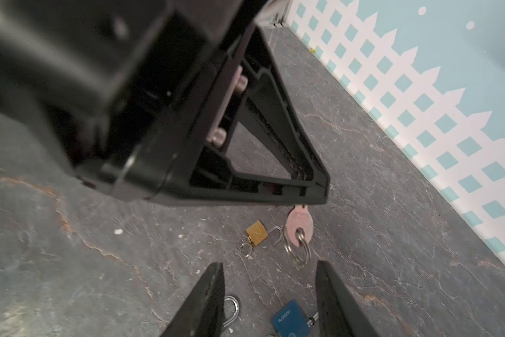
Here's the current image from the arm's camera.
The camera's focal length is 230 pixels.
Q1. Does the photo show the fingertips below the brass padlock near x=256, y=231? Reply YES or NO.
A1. YES

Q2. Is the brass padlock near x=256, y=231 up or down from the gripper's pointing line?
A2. down

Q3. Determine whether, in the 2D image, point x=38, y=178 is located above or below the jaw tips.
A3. above

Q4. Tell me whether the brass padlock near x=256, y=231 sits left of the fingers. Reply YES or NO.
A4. YES

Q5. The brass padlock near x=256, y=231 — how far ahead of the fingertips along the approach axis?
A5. 177 millimetres

